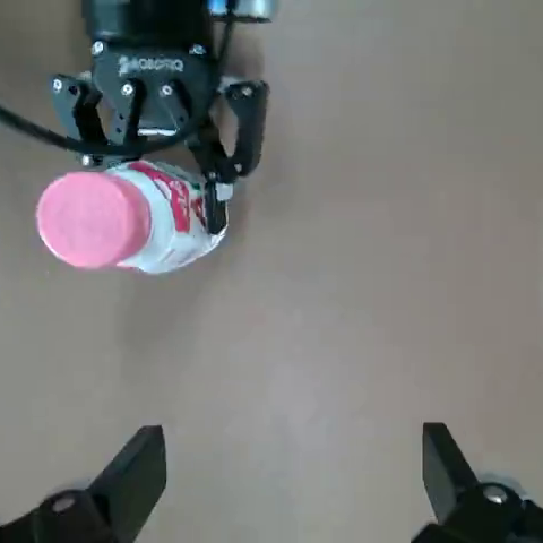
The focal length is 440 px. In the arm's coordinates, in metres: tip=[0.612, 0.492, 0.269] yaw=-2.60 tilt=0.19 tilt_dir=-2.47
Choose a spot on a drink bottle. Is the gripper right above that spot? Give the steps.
Drink bottle: at (173, 218)
Spot straight below the gripper: (261, 308)
Offset right in the image ≈ -0.056 m
Offset up in the image ≈ 0.078 m
Image right, in the arm's axes = (cos(yaw), sin(yaw)) = (cos(-2.60), sin(-2.60)) = (-0.857, -0.516)
Image up, in the arm's axes = (-sin(yaw), cos(yaw)) = (0.516, -0.857)
Move = offset right × image right + offset up × image up = -0.056 × (-0.857, -0.516) + 0.078 × (0.516, -0.857) = (0.088, -0.038) m
New position = tip + move = (0.612, 0.492) + (0.088, -0.038) = (0.700, 0.454) m
Length of the move = √(0.088² + (-0.038)²) = 0.096 m
Lined up (within 0.02 m)? 0.096 ≥ 0.02, so no
